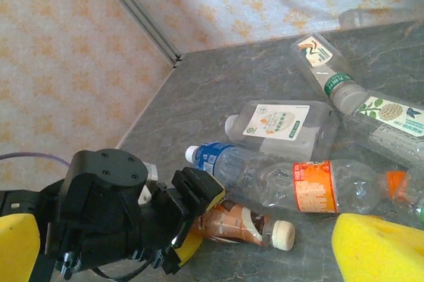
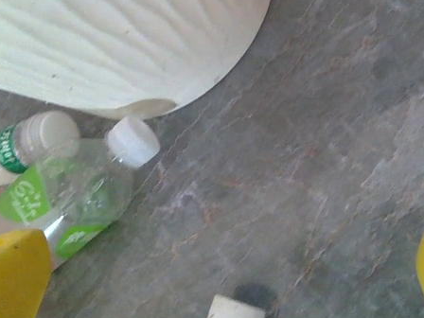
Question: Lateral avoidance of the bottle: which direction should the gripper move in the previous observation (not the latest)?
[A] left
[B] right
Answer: A

